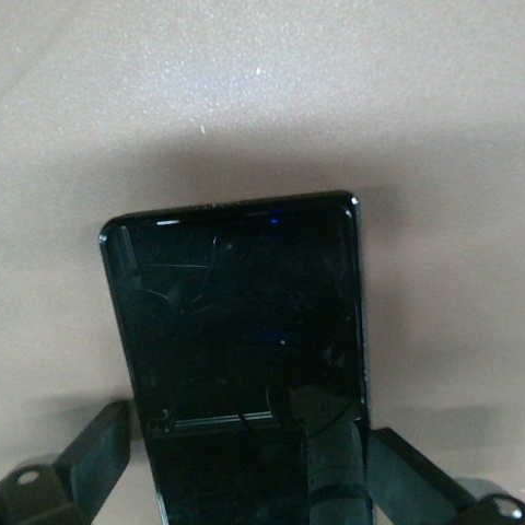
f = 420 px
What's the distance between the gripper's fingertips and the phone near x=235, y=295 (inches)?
About 3 in.

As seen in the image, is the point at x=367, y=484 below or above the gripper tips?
Below.

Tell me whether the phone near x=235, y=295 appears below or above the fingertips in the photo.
Above.

